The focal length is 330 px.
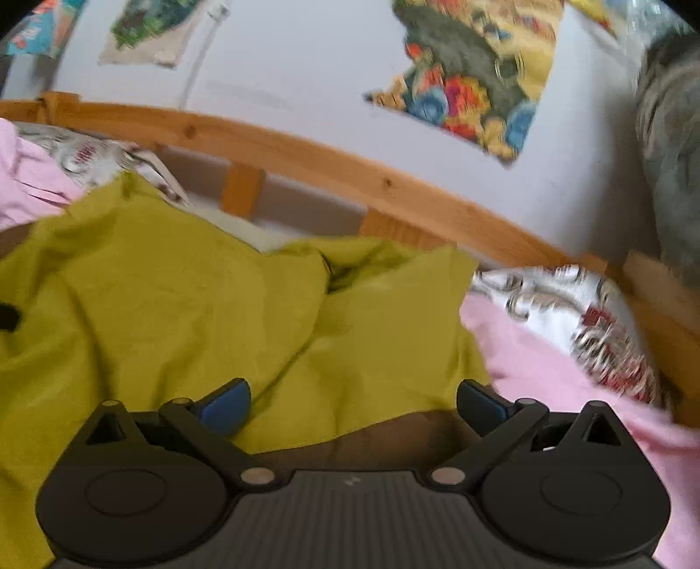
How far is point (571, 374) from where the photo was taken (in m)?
0.19

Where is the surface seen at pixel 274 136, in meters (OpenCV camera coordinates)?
(-0.102, -0.220, 0.369)

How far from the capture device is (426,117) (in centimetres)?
40.0

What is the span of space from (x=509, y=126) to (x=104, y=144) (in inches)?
24.12

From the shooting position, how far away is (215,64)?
1.281 feet

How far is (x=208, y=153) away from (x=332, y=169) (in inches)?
7.15

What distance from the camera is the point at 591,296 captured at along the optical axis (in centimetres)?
25.6

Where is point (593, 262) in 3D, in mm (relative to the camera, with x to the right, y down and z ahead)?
(346, -63, 368)

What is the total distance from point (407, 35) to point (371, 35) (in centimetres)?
5.5

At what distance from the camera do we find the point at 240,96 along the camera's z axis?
1.348ft

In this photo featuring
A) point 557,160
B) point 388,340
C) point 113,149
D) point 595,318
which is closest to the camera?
point 388,340

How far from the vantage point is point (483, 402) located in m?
0.10

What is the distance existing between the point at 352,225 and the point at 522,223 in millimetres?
263

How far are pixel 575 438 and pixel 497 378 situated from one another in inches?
5.63

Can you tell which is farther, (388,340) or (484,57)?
(484,57)

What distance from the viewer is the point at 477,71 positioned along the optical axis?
1.180 feet

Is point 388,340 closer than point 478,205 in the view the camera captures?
Yes

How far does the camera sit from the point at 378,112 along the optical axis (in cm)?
40.5

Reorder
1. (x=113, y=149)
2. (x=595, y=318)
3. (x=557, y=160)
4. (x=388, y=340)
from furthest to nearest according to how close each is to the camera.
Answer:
(x=557, y=160), (x=113, y=149), (x=595, y=318), (x=388, y=340)

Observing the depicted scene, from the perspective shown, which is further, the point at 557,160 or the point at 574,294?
the point at 557,160

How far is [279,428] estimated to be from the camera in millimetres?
139

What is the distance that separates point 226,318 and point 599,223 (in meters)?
0.56

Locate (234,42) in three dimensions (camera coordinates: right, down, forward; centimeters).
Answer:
(-19.8, -43.7, 37.3)
